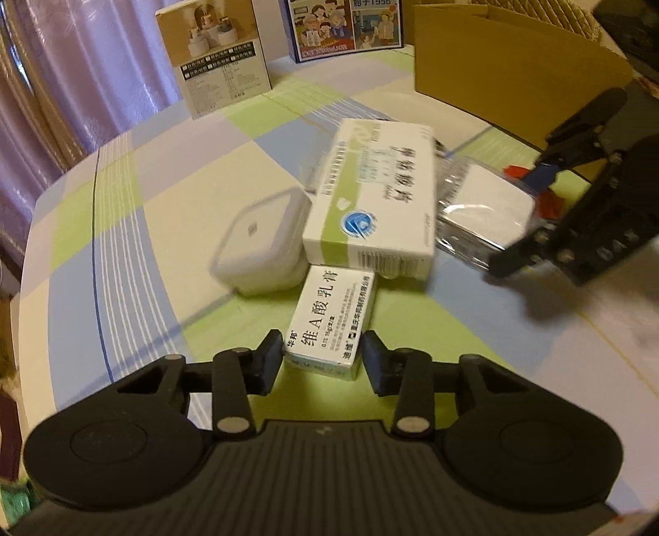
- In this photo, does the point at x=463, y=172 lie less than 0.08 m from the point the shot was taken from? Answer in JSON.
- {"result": false}
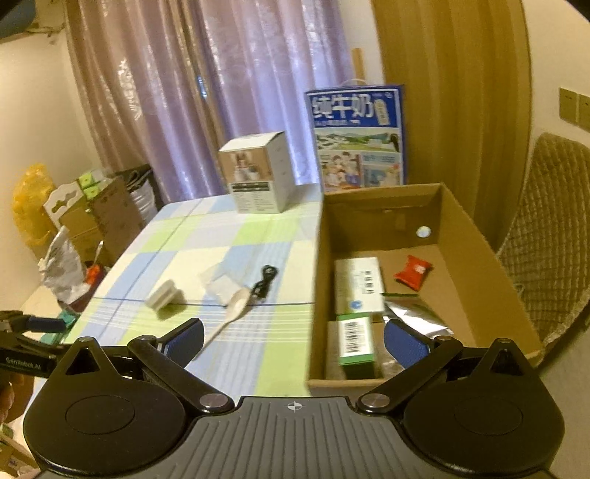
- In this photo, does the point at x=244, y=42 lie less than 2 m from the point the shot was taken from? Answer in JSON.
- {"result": true}
